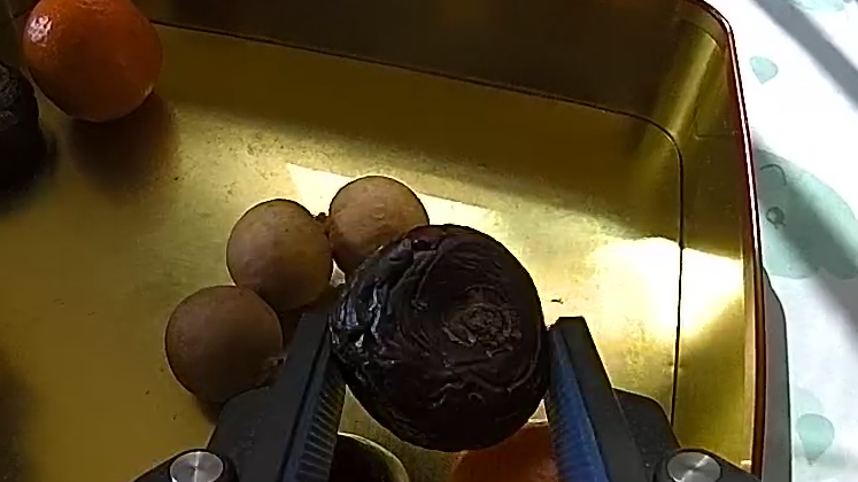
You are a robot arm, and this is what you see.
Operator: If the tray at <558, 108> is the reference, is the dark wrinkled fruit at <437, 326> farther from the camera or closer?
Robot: closer
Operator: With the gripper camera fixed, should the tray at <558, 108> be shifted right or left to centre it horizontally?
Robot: left
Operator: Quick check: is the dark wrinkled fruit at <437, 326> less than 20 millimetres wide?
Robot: no
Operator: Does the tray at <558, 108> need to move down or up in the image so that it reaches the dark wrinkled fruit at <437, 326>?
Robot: down
